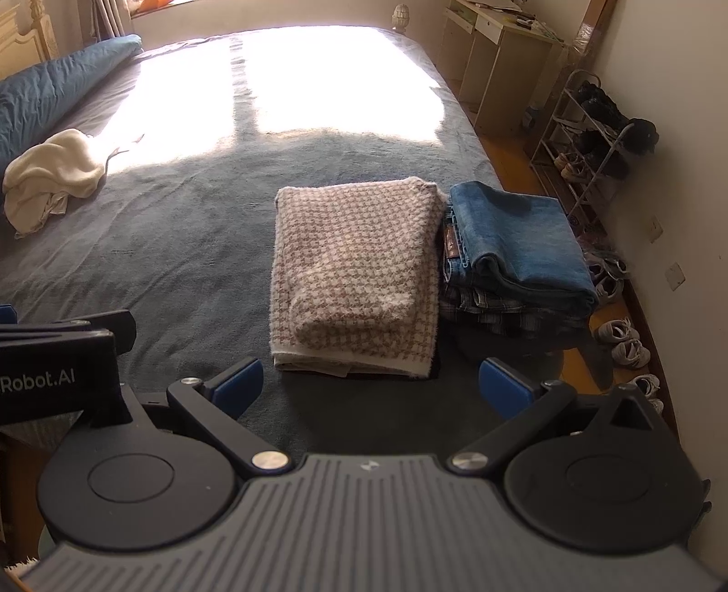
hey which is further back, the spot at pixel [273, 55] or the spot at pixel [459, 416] The spot at pixel [273, 55]
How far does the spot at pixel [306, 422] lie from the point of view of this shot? Approximately 0.427 meters
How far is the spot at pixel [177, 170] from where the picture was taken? Approximately 0.666 meters
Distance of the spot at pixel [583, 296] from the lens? Approximately 0.404 meters
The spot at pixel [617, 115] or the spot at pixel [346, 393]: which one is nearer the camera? The spot at pixel [346, 393]
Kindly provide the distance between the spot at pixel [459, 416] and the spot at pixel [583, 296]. Approximately 0.245 meters
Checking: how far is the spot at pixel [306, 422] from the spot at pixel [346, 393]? Approximately 0.068 meters
